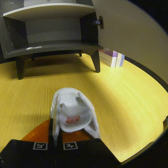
[request] Give me the depth of point (32, 42).
[reply] around 41.3cm
[request] Give me the depth of the wooden table at pixel (4, 101).
[reply] around 17.2cm
[request] Give me the depth of point (26, 101).
[reply] around 19.4cm
[request] Give me the depth of the grey shoe cabinet at pixel (49, 29).
[reply] around 40.1cm
[request] Give me the depth of point (80, 82).
[reply] around 29.6cm
